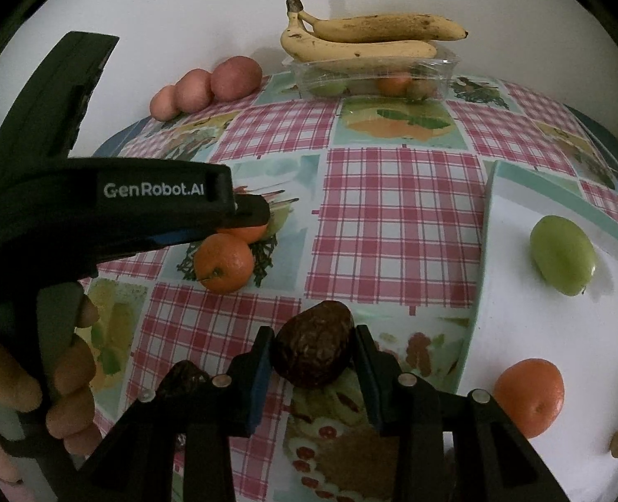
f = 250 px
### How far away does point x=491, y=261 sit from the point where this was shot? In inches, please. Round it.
Depth: 5 inches.

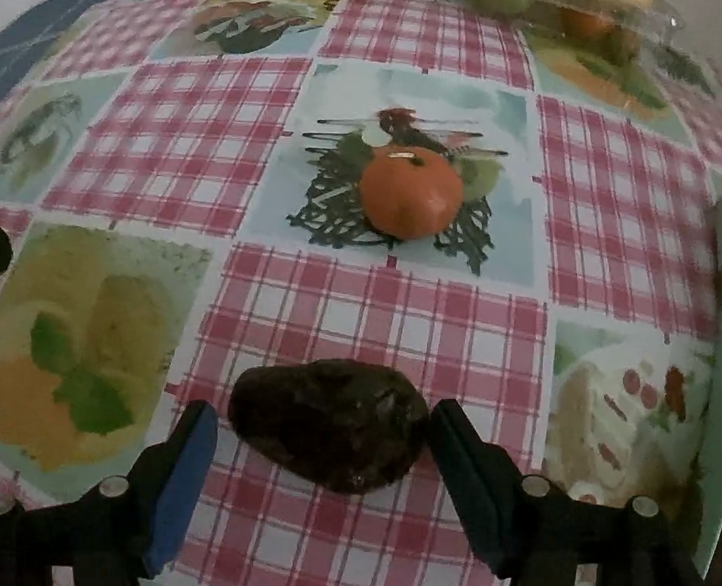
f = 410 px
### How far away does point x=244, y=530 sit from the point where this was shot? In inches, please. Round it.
Depth: 4 inches.

